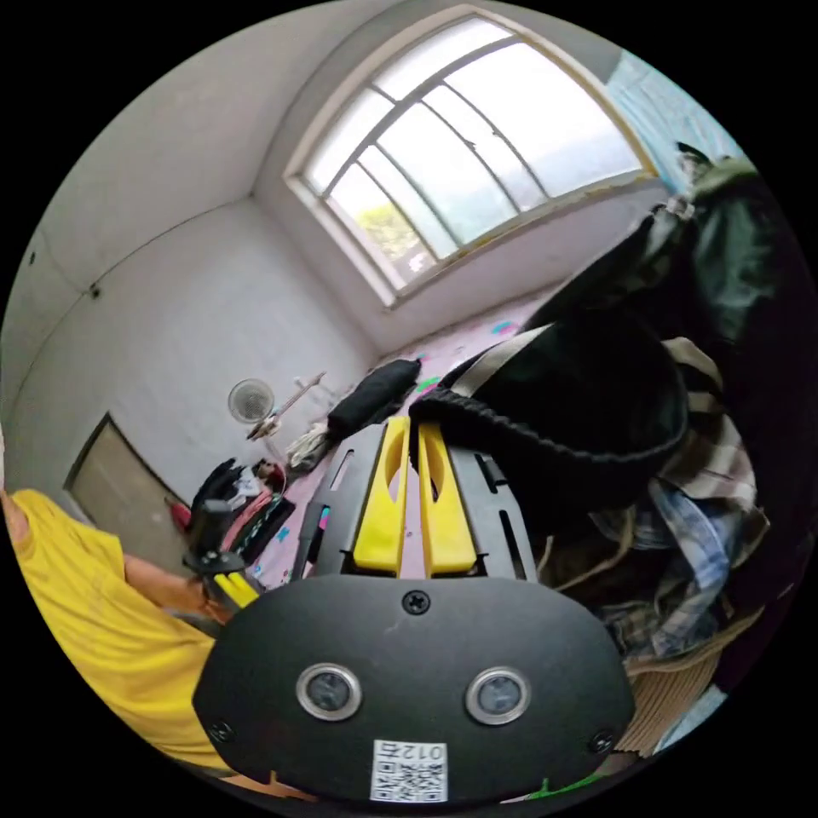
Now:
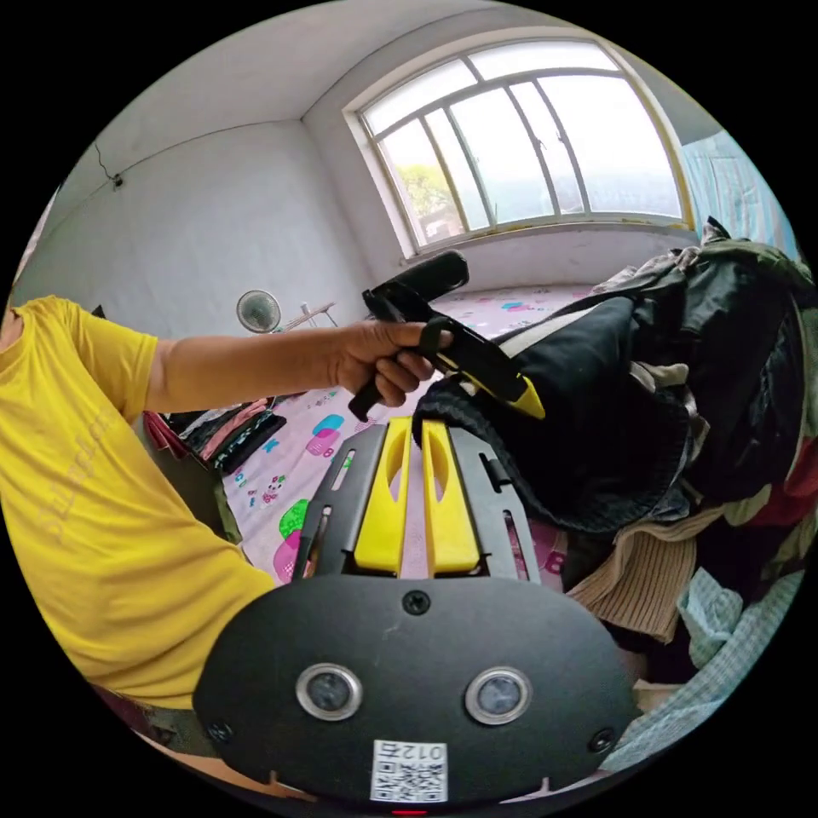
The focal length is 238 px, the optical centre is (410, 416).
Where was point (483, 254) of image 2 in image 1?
[461, 279]
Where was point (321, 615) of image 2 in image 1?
on the gripper
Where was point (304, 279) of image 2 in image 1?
[294, 351]
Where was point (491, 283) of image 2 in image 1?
[478, 307]
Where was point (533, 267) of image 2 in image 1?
[514, 276]
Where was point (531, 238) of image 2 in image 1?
[501, 246]
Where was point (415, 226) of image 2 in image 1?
[387, 270]
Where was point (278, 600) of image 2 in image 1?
on the gripper
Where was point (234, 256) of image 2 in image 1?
[221, 341]
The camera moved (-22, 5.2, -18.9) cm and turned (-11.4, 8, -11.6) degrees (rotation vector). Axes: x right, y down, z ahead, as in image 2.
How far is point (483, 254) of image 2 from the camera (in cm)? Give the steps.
In image 1: (461, 279)
Lens distortion: too large to triangulate
Depth by eye ≈ 185.8 cm
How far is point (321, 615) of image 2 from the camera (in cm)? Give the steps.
In image 1: it moves with the camera, so can't triangulate
Depth by eye ≈ 4.0 cm
